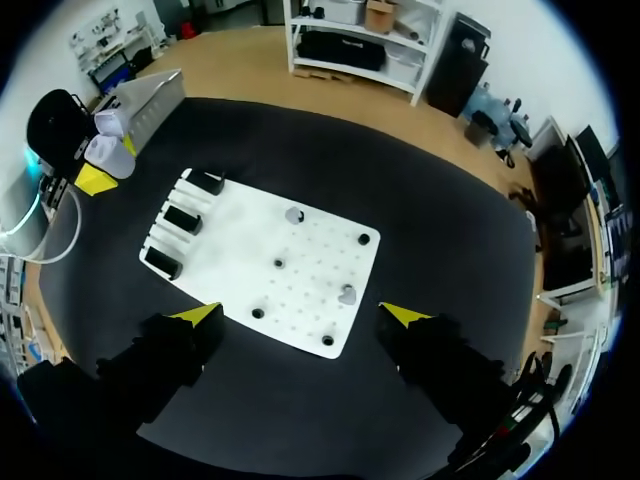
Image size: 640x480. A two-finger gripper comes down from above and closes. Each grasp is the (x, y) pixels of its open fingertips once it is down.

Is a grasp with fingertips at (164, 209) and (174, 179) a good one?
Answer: No

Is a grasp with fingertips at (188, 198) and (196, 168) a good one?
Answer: Yes

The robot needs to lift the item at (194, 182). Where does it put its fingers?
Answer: [[201, 199], [215, 173]]

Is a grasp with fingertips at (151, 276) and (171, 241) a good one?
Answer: Yes

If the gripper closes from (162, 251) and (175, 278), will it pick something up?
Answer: No

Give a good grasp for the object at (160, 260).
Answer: [[162, 279], [175, 249]]

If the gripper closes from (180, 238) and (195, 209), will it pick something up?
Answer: Yes

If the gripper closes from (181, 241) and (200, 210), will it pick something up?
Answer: Yes

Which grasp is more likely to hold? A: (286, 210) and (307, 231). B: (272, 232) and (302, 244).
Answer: A

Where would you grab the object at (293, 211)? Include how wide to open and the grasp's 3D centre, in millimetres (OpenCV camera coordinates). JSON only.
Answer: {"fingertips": [[279, 215], [310, 225]], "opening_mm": 38, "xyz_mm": [-15, -15, 245]}

